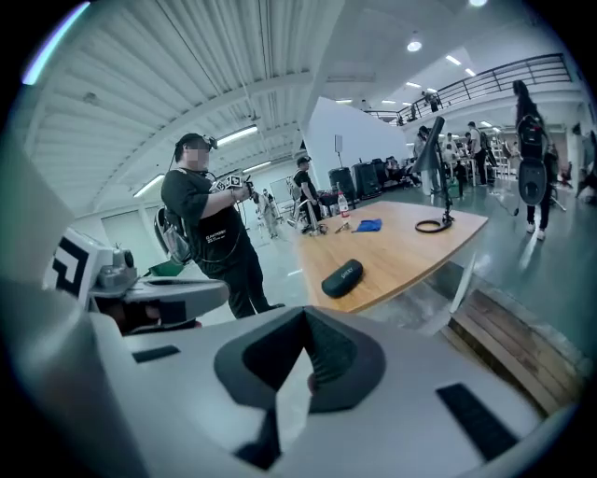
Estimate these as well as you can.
Tell me the distance from the viewpoint to the case located at <342, 277>.
1.3 ft.
How far off is the surface at <368, 175> from whoever took this picture?
12.2 ft.
For my depth test, please say which of the surface at <396, 189> and the surface at <252, 136> is the farther object.
The surface at <396, 189>.
What's the camera's distance to the surface at <325, 286>?
1.4 ft.
From the camera, how far is the surface at <416, 167>?
1.6 ft.
Check: the surface at <399, 173> nearer than 8 ft to camera?
No.
